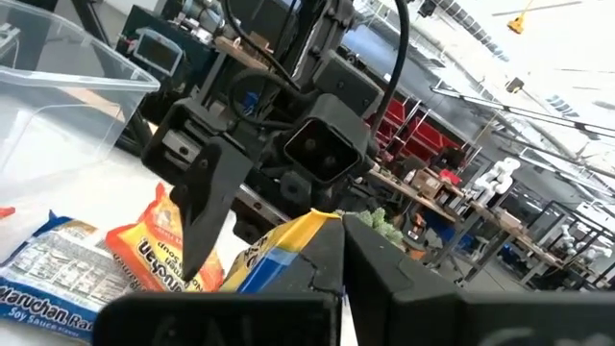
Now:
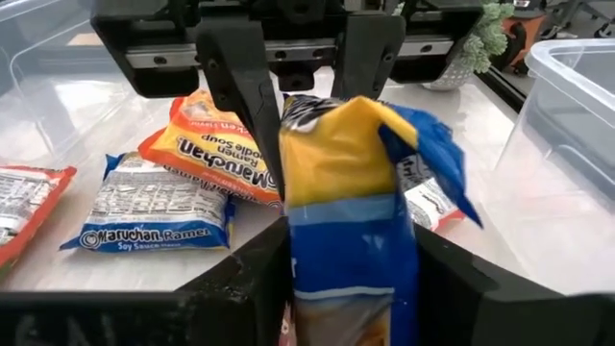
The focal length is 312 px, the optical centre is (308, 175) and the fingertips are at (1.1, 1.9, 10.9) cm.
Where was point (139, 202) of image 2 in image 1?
[66, 275]
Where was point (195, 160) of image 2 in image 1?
[145, 263]
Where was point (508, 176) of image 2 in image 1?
out of view
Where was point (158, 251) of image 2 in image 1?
[48, 333]
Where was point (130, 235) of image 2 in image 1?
[33, 305]
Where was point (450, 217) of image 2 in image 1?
out of view
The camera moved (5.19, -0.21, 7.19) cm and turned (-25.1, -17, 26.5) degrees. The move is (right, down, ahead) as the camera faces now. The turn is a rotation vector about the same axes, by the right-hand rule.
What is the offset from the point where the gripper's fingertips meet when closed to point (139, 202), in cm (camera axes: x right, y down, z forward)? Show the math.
Match in image 1: (66, 275)
Lens distortion: small
Corrected for the turn = (66, 275) rotated by (25.1, 17, -26.5) degrees = (226, 193)
Shift in x = 226 - 139 = 87 px
Pixels from centre = 226 - 308 = -82 px
Depth = (focal length * move right - pixels from centre * move ahead) / shift = (312 * 5.19 - (-82) * 7.19) / 87 = (1619.28 - (-589.58)) / 87 = 2208.86 / 87 = 25.4 cm
Right of the camera = (x - centre x) * depth / focal length = (139 - 308) * 25.4 / 312 = -13.8 cm
Down from the camera = (y - centre y) * depth / focal length = (202 - 175) * 25.4 / 312 = 2.2 cm
Offset = (right, down, depth) - fingertips = (-13.8, 2.2, 25.4) - (1.1, 1.9, 10.9) = (-14.9, 0.3, 14.5) cm
Would the fingertips close on that exact spot? no
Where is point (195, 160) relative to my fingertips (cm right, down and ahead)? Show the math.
Match in image 1: (145, 263)
Lens distortion: small
Corrected for the turn = (145, 263) rotated by (25.1, 17, -26.5) degrees = (272, 161)
Shift in x = 272 - 195 = 77 px
Pixels from centre = 272 - 308 = -36 px
Depth = (focal length * move right - pixels from centre * move ahead) / shift = (312 * 5.19 - (-36) * 7.19) / 77 = (1619.28 - (-258.84)) / 77 = 1878.12 / 77 = 24.4 cm
Right of the camera = (x - centre x) * depth / focal length = (195 - 308) * 24.4 / 312 = -8.8 cm
Down from the camera = (y - centre y) * depth / focal length = (160 - 175) * 24.4 / 312 = -1.2 cm
Offset = (right, down, depth) - fingertips = (-8.8, -1.2, 24.4) - (1.1, 1.9, 10.9) = (-9.9, -3.1, 13.5) cm
Would the fingertips close on that exact spot? no
